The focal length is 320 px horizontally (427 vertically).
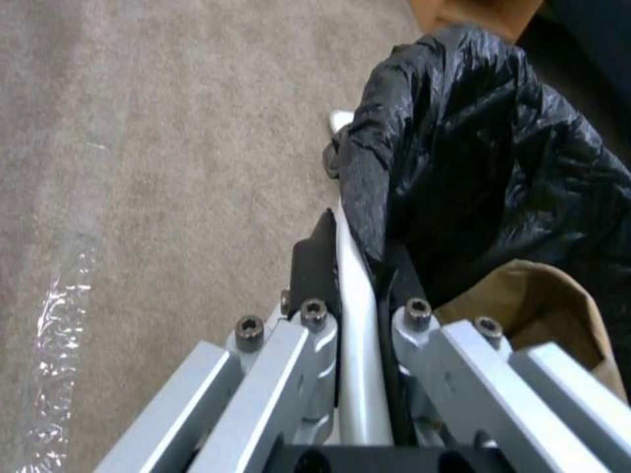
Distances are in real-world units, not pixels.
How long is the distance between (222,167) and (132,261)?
0.198 metres

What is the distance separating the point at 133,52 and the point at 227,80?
0.182 metres

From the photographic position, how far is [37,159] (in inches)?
18.74

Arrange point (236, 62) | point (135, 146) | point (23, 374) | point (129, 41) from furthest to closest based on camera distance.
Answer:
point (236, 62) > point (129, 41) > point (135, 146) > point (23, 374)

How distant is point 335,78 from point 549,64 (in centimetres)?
108.5

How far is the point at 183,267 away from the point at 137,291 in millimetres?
67

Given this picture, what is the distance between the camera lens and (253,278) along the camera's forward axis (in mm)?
510

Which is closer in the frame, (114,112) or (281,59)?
(114,112)

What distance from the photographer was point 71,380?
0.377 metres

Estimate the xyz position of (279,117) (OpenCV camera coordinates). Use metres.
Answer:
(-0.078, -0.191, 0.690)

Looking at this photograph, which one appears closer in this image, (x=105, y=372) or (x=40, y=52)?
(x=105, y=372)

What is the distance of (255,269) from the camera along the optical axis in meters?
0.518

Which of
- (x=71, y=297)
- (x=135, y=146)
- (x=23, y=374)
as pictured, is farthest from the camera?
(x=135, y=146)

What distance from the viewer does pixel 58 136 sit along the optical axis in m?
0.503

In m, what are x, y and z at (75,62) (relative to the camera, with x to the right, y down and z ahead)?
(-0.433, -0.235, 0.573)

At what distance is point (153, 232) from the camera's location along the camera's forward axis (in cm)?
48.8

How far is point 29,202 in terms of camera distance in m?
0.447

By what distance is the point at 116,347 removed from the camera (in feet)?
1.334

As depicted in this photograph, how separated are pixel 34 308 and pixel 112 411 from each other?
14.1cm

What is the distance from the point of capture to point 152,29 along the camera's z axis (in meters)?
0.676

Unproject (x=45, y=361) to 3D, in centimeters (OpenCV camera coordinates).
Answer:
(-32.0, 11.2, 37.7)

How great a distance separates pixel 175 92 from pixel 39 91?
0.209 m

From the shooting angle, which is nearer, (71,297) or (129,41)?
(71,297)
